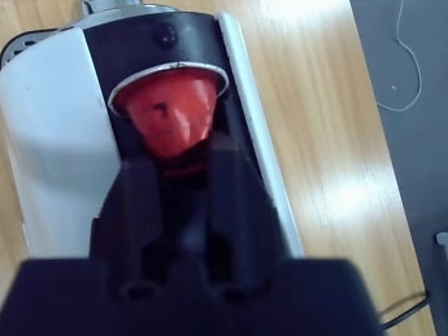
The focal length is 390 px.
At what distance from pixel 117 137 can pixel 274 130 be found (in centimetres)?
31.6

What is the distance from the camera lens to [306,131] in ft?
1.442

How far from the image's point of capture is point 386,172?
1.625ft

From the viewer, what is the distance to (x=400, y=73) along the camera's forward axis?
5.620 feet

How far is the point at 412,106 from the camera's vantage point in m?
1.731

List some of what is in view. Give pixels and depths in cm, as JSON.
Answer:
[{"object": "red capsule", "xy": [168, 112], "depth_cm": 10.8}]

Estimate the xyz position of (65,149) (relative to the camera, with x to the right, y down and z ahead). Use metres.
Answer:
(-0.051, -0.006, 0.120)

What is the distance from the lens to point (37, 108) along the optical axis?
0.121 meters

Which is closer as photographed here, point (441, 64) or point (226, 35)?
point (226, 35)

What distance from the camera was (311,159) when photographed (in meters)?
0.439

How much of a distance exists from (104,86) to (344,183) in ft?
1.276

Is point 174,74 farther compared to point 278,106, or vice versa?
point 278,106

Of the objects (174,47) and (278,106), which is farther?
(278,106)

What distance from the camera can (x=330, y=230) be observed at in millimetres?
444

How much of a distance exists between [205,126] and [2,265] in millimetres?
248

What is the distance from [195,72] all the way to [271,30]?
0.339 metres

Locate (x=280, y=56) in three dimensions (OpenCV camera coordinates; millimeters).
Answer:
(62, -122, 431)

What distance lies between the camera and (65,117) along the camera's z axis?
119 mm
